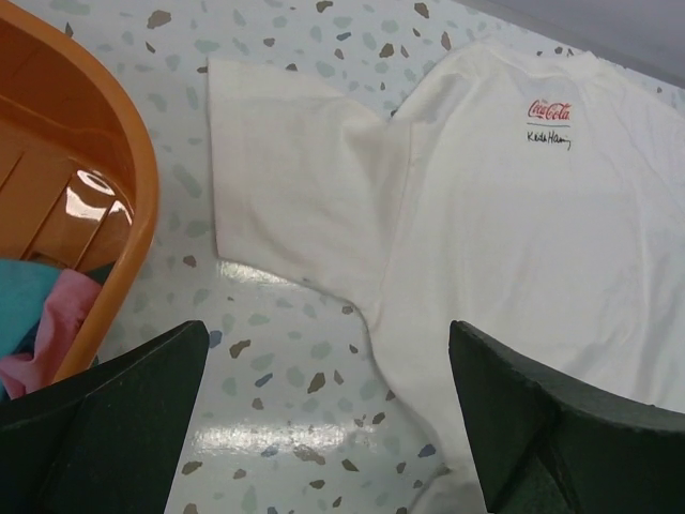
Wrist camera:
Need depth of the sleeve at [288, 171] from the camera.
Around 37 cm.

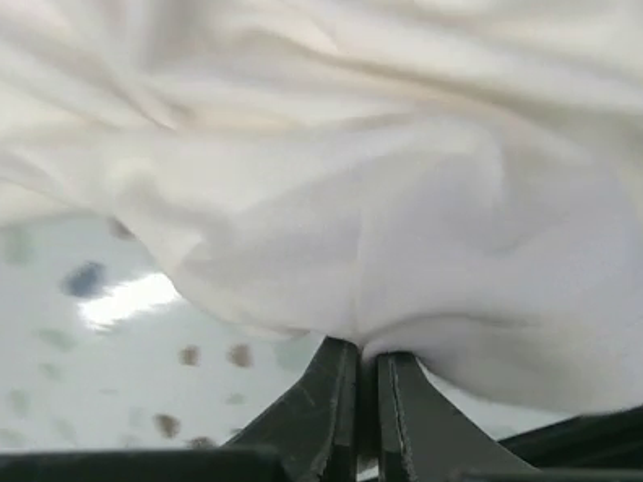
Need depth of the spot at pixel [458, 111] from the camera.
Around 18 cm.

